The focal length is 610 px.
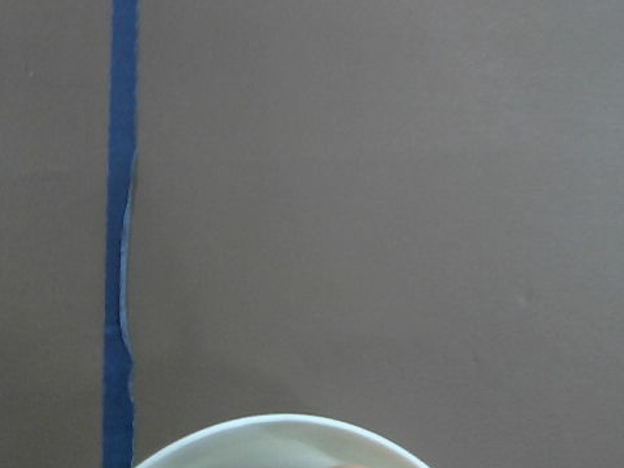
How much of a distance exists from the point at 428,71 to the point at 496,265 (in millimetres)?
80

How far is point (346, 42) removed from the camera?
0.238 metres

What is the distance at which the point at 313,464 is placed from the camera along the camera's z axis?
0.191 metres

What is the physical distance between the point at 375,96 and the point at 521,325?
101 mm

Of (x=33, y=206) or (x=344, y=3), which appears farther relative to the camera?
(x=344, y=3)

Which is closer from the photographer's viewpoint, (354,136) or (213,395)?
(213,395)

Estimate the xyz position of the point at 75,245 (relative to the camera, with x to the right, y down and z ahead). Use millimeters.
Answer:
(-81, 4, 208)

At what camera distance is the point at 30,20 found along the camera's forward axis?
0.226 m

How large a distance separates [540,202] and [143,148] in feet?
0.490

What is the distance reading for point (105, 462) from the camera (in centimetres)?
19.5

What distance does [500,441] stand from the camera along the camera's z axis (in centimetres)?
20.9

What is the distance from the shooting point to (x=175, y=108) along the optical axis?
224 mm

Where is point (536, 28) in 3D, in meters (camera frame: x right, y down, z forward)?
(0.093, -0.085, 0.250)

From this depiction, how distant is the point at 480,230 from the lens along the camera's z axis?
226 mm

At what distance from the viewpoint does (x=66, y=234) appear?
20.9 cm

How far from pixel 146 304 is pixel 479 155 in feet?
0.441

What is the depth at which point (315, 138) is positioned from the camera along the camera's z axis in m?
0.228

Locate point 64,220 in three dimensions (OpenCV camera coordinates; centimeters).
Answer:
(-8.5, -0.5, 21.0)

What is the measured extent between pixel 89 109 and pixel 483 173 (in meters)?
0.148

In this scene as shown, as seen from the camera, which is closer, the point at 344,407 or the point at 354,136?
the point at 344,407

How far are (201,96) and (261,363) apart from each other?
0.100 metres
